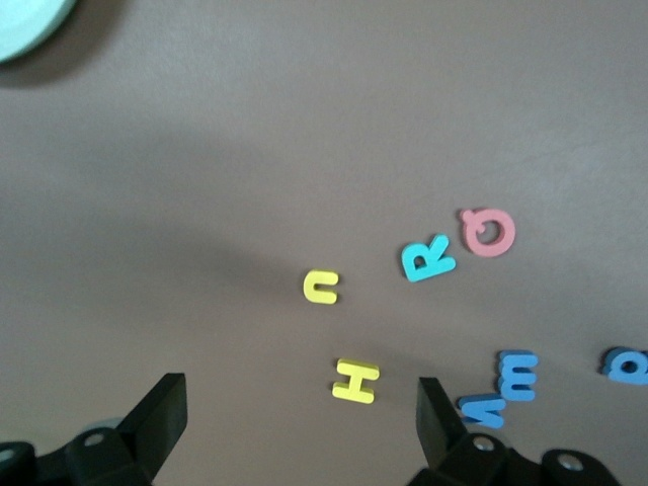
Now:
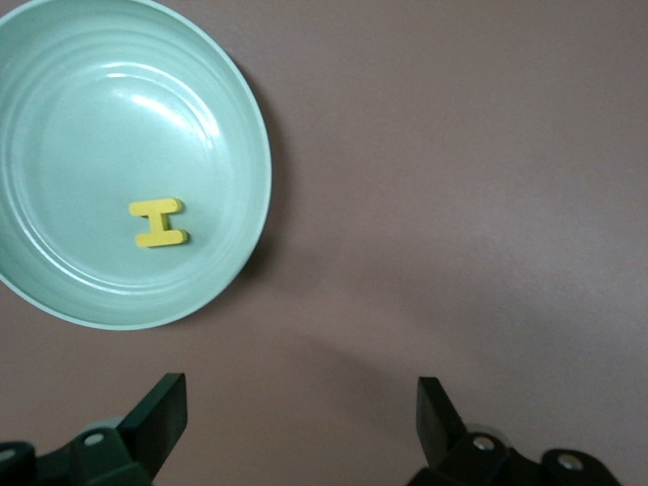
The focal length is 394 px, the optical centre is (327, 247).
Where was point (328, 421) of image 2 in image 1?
[215, 167]
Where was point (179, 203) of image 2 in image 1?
out of view
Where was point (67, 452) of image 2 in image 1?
on the gripper
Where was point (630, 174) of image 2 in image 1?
out of view
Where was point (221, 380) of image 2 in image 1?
[105, 136]
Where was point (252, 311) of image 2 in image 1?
[121, 53]
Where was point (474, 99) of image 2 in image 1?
out of view
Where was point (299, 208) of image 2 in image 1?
out of view
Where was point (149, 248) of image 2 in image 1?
out of view
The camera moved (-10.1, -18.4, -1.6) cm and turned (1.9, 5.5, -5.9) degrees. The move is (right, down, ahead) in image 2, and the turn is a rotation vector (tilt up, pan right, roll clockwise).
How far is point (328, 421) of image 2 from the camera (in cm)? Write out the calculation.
Match in image 1: (215, 167)
Lens distortion: small
With the camera's turn undone = (215, 167) rotated by (-1.9, -5.5, 5.9) degrees = (182, 165)
Shift in y = 165 − 421 = -256 px
Pixels from centre = 165 − 247 = -82 px
Depth = (focal length × move down − pixels from centre × move ahead) / shift = (394 × (-18.4) − (-82) × (-1.6)) / (-256) = (-7249.6 − 131.2) / (-256) = -7380.8 / (-256) = 28.8 cm
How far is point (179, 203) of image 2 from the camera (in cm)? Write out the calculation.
Match in image 1: out of view, so can't triangulate
Estimated depth ≈ 25.3 cm
